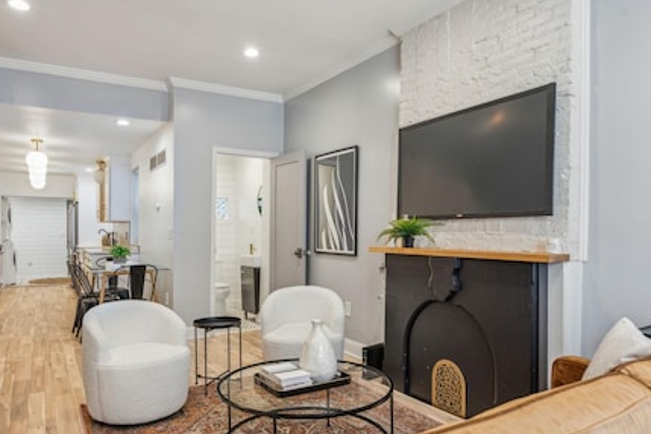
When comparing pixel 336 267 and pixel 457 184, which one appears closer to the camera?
pixel 457 184

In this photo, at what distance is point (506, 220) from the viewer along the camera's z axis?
9.88ft

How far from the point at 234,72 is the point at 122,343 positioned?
308 centimetres

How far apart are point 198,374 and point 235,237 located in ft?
12.4

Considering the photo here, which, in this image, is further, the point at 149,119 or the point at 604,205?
the point at 149,119

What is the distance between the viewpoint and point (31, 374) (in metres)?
3.79

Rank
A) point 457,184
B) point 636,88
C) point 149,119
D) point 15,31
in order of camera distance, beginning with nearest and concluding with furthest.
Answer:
point 636,88, point 457,184, point 15,31, point 149,119

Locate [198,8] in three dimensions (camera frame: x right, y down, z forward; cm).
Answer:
(-98, -159, 360)

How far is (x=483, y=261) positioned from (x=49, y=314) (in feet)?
20.1

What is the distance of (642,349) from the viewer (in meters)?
1.66

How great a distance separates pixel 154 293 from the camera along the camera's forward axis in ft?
18.7

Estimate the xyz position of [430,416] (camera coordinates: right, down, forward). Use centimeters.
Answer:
(68, 131, 305)

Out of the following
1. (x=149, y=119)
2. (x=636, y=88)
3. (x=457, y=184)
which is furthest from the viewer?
(x=149, y=119)

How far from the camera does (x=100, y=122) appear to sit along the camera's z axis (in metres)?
5.52

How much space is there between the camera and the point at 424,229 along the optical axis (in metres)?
3.48

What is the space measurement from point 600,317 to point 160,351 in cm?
263

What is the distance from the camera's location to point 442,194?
3.44m

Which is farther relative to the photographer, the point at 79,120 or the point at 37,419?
the point at 79,120

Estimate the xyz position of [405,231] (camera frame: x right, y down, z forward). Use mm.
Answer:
(586, 108, 3450)

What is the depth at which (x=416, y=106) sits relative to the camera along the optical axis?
3.73 meters

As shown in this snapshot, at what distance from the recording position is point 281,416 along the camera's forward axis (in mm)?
1981

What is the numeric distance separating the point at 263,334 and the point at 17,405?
1.72 m

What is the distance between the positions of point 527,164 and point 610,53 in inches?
27.9
